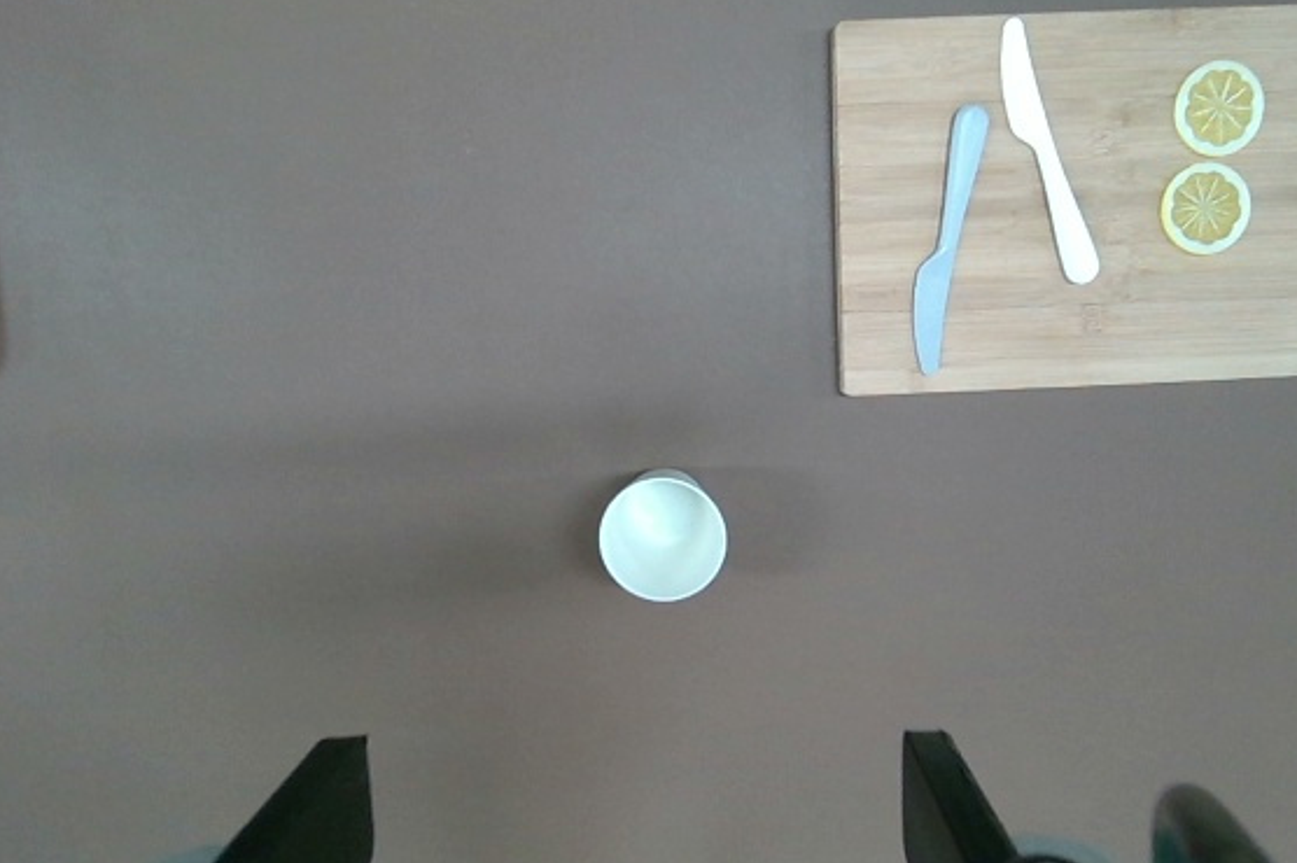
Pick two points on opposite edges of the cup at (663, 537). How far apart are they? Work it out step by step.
Physical size ~ 8.1 cm
Opposite edges: (614, 579), (711, 499)
Apparent size = sqrt((711 - 614)**2 + (579 - 499)**2) = 126 px
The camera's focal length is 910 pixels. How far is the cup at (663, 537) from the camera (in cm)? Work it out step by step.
Depth = focal length * physical size / apparent size = 910 * 8.1 / 126 = 58.5 cm
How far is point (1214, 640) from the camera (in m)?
0.644
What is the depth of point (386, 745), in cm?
64.3
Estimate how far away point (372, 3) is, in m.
0.574
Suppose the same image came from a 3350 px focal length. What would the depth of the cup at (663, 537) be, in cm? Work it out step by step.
Depth = focal length * physical size / apparent size = 3350 * 8.1 / 126 = 215.4 cm
